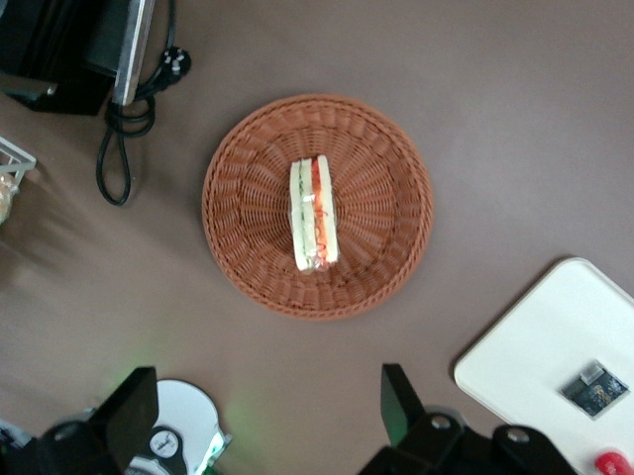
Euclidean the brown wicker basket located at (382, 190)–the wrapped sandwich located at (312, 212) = 4.6 inches
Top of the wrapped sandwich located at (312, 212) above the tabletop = 5.1 inches
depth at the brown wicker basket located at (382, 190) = 20.4 inches
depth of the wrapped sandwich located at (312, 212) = 18.0 inches
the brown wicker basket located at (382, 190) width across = 11.5 inches
